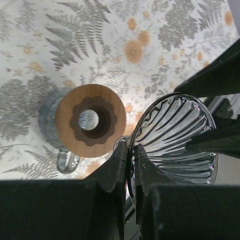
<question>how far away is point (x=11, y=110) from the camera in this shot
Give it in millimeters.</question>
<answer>312mm</answer>
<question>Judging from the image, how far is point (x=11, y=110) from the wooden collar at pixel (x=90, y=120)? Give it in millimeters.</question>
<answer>131mm</answer>
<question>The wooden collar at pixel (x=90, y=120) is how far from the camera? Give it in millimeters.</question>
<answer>377mm</answer>
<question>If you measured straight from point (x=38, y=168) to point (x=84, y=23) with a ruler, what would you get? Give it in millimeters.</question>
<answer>267mm</answer>
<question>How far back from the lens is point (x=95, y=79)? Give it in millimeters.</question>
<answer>374mm</answer>
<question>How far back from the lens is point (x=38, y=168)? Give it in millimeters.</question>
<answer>340mm</answer>
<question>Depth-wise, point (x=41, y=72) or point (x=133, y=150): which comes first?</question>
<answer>Point (x=133, y=150)</answer>
